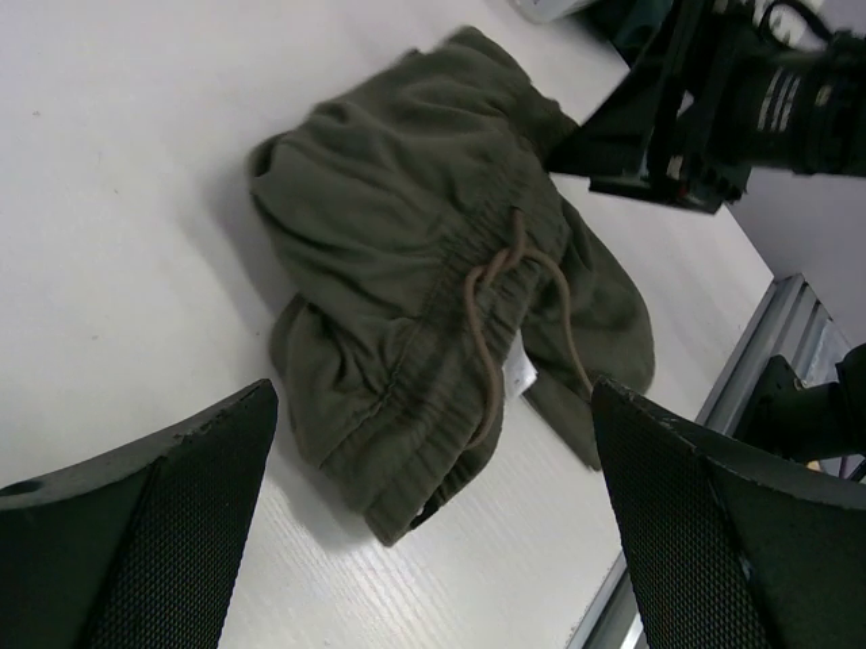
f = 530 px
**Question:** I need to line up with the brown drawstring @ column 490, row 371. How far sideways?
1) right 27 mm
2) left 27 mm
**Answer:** 1) right 27 mm

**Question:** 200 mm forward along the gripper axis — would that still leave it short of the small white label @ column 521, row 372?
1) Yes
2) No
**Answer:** 2) No

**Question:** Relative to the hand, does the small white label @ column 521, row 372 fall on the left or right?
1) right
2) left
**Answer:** 1) right

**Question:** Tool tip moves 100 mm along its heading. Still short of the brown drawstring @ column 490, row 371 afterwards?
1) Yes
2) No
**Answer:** 2) No

